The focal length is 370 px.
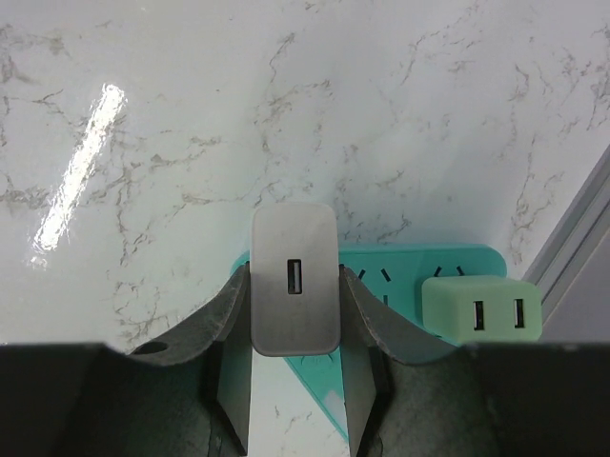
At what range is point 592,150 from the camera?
230mm

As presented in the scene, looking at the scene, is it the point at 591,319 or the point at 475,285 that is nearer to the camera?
the point at 475,285

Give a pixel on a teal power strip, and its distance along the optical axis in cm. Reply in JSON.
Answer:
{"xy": [419, 271], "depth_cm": 20.8}

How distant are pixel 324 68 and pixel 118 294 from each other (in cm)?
17.9

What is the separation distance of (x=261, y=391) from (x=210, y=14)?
226 millimetres

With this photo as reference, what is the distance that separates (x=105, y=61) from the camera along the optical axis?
0.655 feet

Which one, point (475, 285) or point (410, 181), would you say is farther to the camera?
point (410, 181)

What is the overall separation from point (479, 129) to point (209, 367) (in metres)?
0.214

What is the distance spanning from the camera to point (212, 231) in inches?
8.65

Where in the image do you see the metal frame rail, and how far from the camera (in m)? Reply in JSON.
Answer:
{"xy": [572, 248], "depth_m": 0.244}

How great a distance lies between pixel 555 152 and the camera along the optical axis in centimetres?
22.8

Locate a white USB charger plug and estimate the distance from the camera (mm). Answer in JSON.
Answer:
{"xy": [294, 290], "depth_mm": 139}

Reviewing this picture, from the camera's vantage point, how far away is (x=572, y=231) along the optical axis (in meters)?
0.241

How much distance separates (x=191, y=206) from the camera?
0.710 feet

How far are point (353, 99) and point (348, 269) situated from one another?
0.374 feet

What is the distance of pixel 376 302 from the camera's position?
10.9 cm

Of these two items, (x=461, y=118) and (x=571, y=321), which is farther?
(x=571, y=321)

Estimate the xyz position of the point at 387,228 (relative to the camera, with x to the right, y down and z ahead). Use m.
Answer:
(0.051, -0.001, 0.227)

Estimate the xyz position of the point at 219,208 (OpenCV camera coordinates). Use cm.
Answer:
(-4.9, -1.2, 21.8)

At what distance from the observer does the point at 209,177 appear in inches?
8.44

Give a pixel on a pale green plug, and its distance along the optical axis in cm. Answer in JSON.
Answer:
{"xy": [481, 308], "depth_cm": 17.3}
